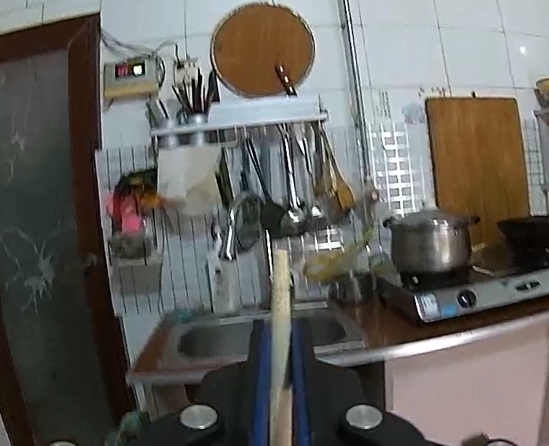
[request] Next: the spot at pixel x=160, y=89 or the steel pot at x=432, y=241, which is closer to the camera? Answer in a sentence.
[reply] The steel pot at x=432, y=241 is closer.
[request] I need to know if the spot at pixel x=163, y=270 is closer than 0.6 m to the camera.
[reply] no
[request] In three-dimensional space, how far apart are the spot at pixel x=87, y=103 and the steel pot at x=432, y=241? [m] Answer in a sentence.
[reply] It's about 1.26 m.
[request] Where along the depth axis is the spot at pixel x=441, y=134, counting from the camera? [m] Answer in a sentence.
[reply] The depth is 1.58 m.
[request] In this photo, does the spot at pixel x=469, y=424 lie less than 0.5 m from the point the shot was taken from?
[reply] no
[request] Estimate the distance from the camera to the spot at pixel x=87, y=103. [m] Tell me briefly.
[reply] Close to 1.49 m.
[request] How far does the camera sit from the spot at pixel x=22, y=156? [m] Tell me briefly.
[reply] Close to 1.50 m.
